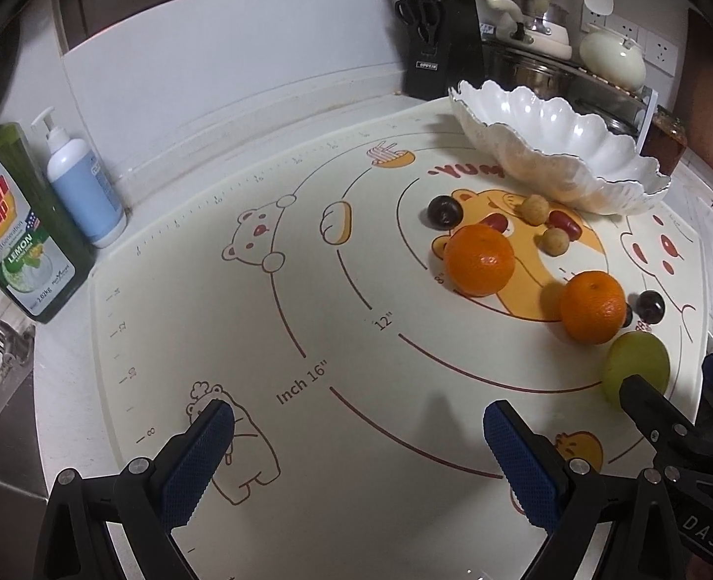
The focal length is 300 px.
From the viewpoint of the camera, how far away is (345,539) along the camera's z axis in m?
0.105

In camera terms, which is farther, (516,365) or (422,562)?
(516,365)

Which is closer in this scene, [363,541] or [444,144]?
[363,541]

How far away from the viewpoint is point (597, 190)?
187 millimetres

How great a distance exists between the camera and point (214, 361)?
0.555ft

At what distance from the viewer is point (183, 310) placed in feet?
0.644

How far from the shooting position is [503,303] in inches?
7.15

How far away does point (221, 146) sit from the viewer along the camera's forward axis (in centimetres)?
35.7

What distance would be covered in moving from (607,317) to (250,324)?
220 millimetres

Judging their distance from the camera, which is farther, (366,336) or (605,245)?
(605,245)

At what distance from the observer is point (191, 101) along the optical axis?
300mm

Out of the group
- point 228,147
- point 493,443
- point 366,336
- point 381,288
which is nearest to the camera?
point 493,443

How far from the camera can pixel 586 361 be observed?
14.9cm

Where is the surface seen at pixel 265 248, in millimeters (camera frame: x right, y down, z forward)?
(-70, -33, 228)

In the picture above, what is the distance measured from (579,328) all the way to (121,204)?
45.5 cm

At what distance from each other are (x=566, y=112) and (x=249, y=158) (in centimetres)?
46.2

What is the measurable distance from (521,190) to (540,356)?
0.187 metres

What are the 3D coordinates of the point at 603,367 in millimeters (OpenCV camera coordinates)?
(161, 46, 144)

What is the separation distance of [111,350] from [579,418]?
32.7cm

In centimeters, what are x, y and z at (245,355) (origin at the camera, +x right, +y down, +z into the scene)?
(-6.7, 3.8, 17.1)

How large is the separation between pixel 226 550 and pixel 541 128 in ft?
1.835

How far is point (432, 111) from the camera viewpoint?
0.414 m

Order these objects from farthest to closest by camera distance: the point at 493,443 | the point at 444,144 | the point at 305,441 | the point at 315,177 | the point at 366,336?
the point at 444,144 > the point at 315,177 > the point at 366,336 > the point at 305,441 > the point at 493,443
